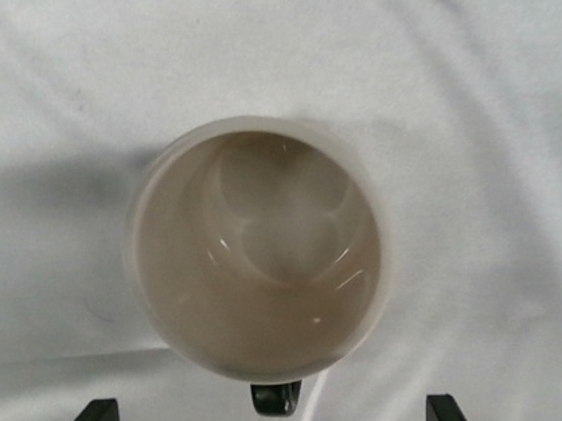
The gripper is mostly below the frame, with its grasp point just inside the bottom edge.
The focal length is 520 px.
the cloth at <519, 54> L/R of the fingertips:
Right.
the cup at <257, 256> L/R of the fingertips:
Left.
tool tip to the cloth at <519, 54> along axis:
0.082 m.
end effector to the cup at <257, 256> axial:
0.090 m.
